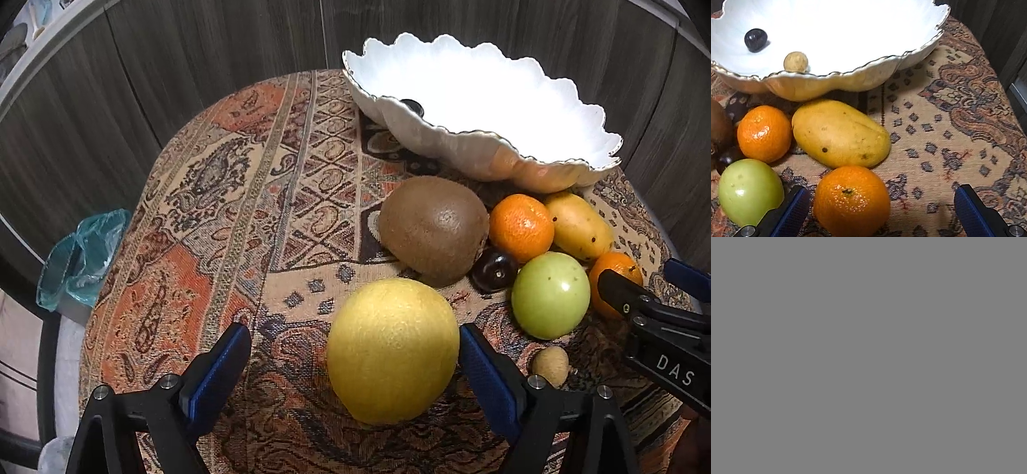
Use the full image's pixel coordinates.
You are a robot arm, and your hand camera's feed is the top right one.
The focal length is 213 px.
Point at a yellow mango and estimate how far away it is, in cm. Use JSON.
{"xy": [840, 133], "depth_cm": 14.0}
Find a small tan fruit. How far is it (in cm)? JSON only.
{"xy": [796, 61], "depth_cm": 18.3}
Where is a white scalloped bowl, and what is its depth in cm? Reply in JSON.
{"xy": [906, 29], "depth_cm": 23.3}
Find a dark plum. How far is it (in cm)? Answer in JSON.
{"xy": [756, 40], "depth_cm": 20.6}
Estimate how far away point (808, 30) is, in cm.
25.2
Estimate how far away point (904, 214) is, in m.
0.142
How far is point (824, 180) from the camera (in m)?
0.122
